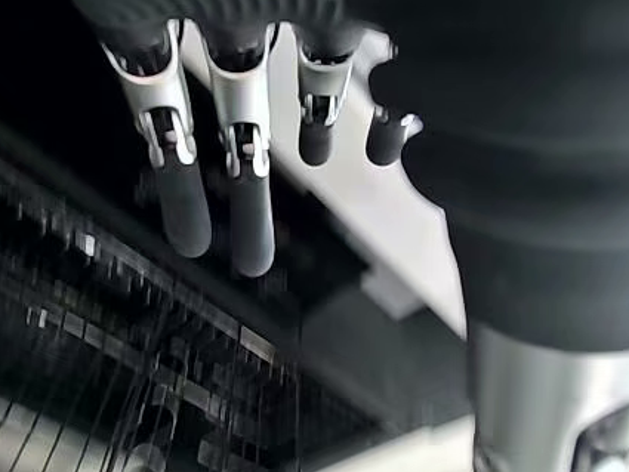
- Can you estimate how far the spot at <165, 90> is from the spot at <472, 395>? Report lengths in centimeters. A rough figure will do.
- The vector from the spot at <472, 395> to the spot at <165, 90> has a length of 10 cm.
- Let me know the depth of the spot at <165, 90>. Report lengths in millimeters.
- Seen from the camera, the spot at <165, 90> lies at a depth of 109 mm.
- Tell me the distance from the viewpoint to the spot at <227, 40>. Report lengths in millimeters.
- From the viewpoint of this photo, the spot at <227, 40> is 105 mm away.
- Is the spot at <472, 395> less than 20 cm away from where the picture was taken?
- yes
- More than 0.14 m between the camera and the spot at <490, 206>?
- no
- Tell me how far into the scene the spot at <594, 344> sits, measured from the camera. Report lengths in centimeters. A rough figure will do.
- The spot at <594, 344> sits 8 cm from the camera.
